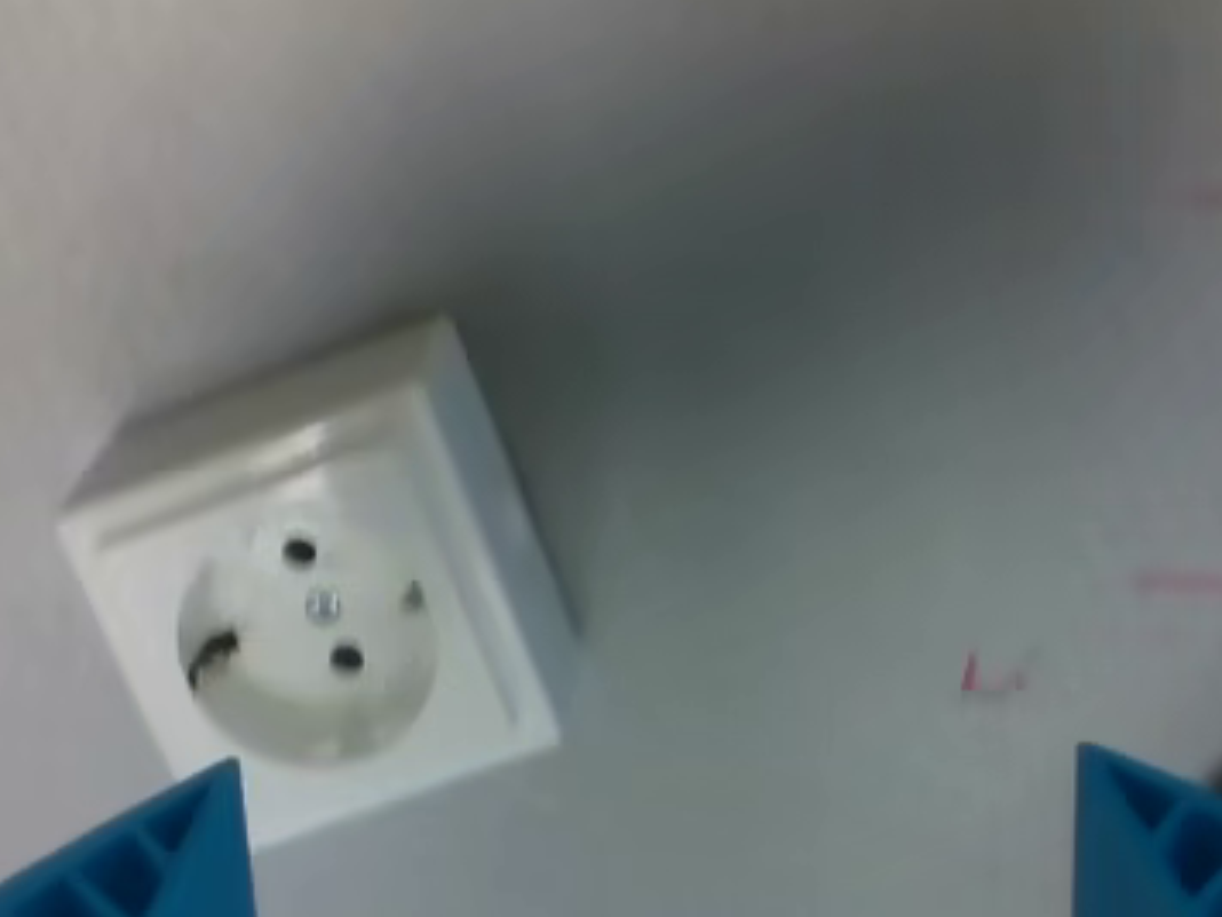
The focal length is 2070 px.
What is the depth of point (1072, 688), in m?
0.376
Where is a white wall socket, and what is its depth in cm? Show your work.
Position in the image: (307, 558)
Opposite edges: (246, 387), (393, 798)
Span in pixels = √((393 − 246)² + (798 − 387)²) = 436 px
Real span ≈ 7.3 cm
Depth = focal length × real span / span in pixels = 2070 × 7.3 / 436 = 34.7 cm
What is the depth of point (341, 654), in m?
0.336
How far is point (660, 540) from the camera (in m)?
0.365
